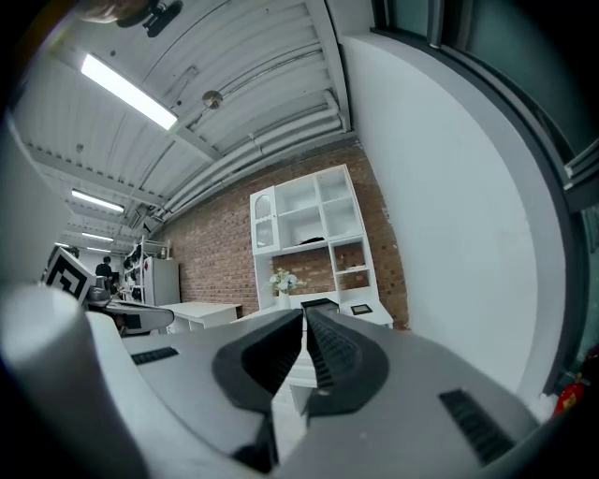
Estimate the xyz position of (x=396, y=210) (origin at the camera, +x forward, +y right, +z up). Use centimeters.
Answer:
(100.6, 76.1, 24.0)

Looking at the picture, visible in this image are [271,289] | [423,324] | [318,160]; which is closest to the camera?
[423,324]

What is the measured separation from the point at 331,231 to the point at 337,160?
86.9 cm

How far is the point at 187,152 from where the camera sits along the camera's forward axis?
155.2cm

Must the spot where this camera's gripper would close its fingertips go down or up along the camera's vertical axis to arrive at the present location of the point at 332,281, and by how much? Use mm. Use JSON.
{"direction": "down", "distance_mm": 336}

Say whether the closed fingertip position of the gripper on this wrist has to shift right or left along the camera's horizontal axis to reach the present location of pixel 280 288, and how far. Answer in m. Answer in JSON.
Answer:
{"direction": "left", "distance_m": 0.122}

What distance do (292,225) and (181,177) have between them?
2.35 m

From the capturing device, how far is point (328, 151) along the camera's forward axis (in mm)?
1539

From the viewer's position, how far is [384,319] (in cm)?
57.5

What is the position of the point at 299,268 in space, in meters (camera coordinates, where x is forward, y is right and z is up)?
(1.416, -0.019, -0.297)

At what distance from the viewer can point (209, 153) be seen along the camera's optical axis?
155.3 centimetres

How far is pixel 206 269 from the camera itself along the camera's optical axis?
1904 mm

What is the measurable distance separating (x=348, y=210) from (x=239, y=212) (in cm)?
141.8

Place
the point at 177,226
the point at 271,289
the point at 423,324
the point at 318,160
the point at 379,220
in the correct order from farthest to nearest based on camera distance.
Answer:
the point at 177,226, the point at 318,160, the point at 271,289, the point at 379,220, the point at 423,324

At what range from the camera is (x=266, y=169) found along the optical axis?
180.7cm

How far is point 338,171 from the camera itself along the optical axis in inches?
46.35

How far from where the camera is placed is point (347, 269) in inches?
40.37

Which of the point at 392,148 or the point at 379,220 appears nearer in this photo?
the point at 392,148

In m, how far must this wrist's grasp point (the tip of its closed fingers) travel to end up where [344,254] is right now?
1.25

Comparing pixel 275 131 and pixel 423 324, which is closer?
pixel 423 324

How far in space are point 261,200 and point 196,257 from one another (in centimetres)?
169.5

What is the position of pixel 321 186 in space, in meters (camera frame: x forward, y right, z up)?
(1.361, 0.197, 0.534)

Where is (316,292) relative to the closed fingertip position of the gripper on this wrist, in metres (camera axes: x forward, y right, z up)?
(1.214, 0.152, -0.457)

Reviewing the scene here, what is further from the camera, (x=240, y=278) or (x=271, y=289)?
(x=240, y=278)

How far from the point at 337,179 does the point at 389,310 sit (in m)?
1.31

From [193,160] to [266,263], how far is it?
79.87 inches

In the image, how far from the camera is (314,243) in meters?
1.11
